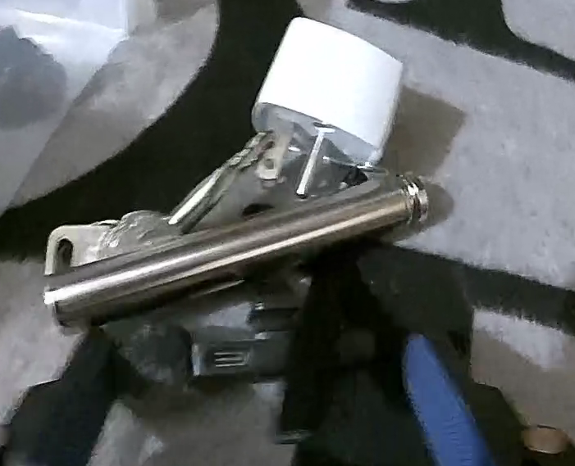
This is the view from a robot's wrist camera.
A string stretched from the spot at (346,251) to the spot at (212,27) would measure 10.7 cm.
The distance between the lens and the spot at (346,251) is 14.1 cm.
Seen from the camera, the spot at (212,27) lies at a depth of 18.5 cm.
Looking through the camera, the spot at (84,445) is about 8.5 cm away.
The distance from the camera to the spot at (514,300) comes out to 13.9 cm.
